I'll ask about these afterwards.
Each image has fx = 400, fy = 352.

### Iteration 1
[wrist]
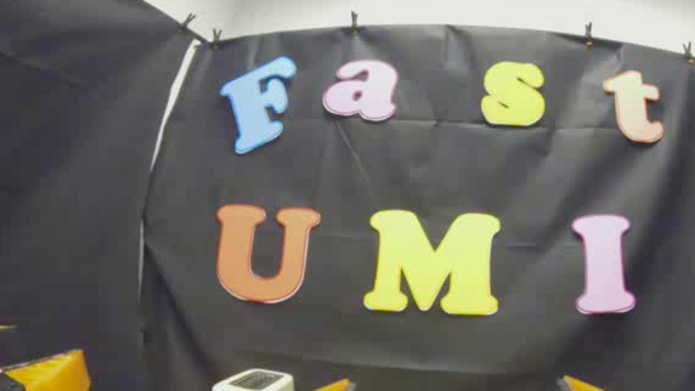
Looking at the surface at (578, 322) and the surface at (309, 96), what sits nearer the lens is the surface at (578, 322).
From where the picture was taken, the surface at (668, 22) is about 60.5in away.
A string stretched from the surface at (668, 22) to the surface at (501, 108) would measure 67.0in.
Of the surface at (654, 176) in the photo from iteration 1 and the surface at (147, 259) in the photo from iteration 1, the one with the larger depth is the surface at (147, 259) in the photo from iteration 1.
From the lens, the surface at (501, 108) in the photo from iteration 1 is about 45.2in away.

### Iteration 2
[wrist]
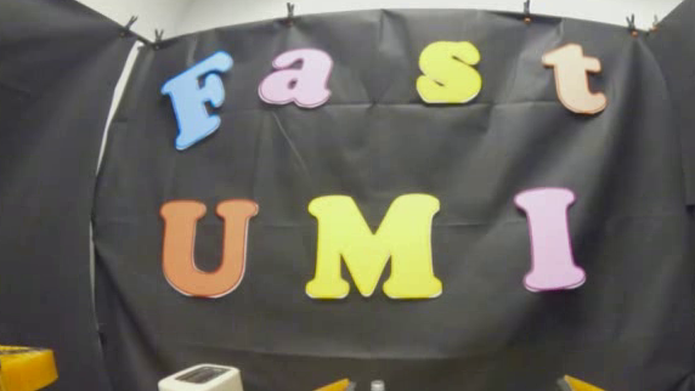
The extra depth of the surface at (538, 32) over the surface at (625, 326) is 16.2in.
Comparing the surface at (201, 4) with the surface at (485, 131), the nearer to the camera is the surface at (485, 131).

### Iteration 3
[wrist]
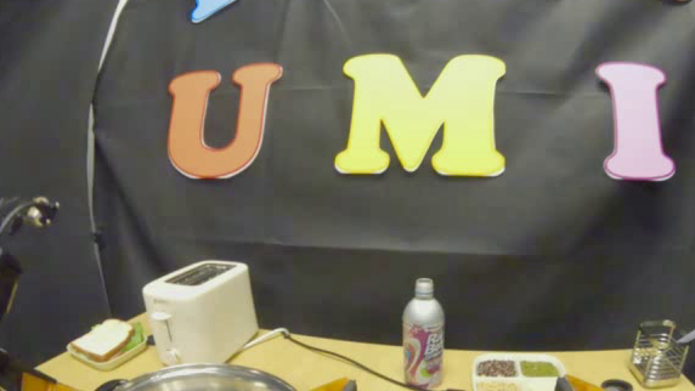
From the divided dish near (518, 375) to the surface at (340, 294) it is 17.9in.

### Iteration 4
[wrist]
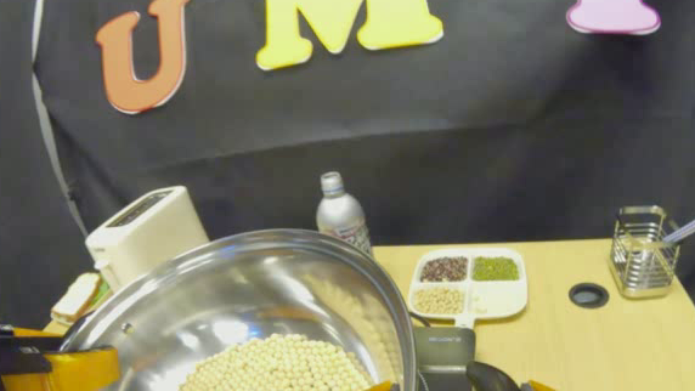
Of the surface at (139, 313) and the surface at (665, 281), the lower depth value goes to the surface at (139, 313).
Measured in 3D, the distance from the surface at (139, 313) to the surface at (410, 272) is 16.3in.
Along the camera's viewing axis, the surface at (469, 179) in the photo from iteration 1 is 43.3in out.
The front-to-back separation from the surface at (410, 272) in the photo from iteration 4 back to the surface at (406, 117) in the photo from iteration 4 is 4.8in.

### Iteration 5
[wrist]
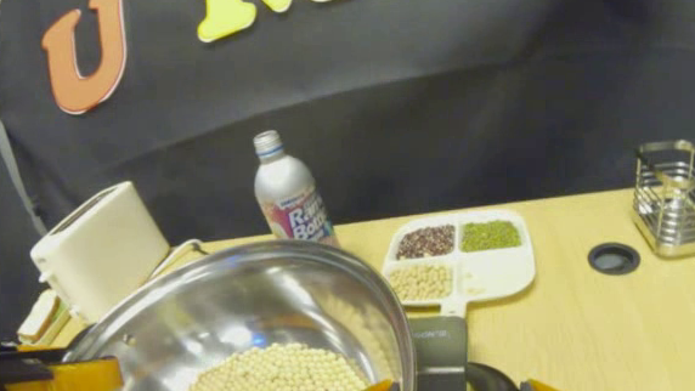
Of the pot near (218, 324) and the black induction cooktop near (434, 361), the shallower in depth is the black induction cooktop.
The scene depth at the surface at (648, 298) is 9.7in.
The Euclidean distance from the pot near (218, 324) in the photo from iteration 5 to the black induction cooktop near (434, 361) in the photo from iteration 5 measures 6.4in.
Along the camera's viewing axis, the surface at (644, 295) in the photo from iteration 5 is 9.9in out.
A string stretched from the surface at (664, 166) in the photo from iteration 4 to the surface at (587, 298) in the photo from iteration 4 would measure 14.5in.
